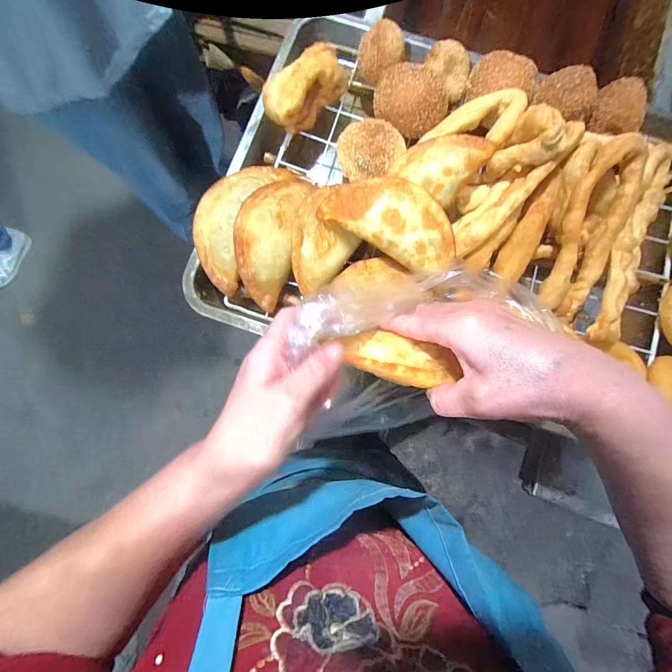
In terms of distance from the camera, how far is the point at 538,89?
0.378m

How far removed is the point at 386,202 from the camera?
12.73 inches

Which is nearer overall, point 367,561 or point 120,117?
point 367,561

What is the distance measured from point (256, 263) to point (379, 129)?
205 millimetres

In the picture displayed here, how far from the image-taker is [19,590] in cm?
21.7

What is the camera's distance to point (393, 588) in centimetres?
23.0

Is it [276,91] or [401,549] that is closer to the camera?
[401,549]

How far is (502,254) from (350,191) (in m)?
0.168

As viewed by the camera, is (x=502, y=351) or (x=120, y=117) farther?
(x=120, y=117)

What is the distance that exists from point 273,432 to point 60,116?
2.299 ft

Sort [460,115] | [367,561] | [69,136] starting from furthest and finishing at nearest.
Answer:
[69,136] > [460,115] > [367,561]

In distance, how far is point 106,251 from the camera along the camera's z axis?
731mm

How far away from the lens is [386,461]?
0.978ft

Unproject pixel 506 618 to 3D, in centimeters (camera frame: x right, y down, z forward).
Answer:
(10.3, 17.0, 20.9)

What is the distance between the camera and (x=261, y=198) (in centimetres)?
34.3

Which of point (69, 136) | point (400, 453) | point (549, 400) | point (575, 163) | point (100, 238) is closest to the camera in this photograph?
point (549, 400)

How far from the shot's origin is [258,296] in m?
0.352

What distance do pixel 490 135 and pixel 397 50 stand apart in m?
0.138

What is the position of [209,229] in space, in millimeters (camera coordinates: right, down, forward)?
(-129, -109, 353)

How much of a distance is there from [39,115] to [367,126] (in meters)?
0.549

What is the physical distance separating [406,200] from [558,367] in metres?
0.204

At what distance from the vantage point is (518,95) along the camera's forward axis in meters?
0.353

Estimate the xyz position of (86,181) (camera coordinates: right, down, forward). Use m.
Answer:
(-0.476, -0.294, 0.661)
